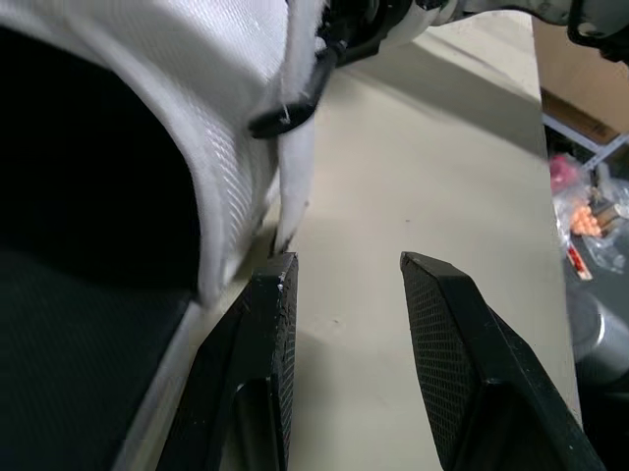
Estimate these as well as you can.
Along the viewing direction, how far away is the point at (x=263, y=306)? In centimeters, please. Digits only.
7.1
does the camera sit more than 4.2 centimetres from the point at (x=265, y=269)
yes
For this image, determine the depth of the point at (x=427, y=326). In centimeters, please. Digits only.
8.1
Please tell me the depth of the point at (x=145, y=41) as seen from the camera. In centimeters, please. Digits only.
7.0
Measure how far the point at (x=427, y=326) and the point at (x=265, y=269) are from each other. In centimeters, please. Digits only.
3.7
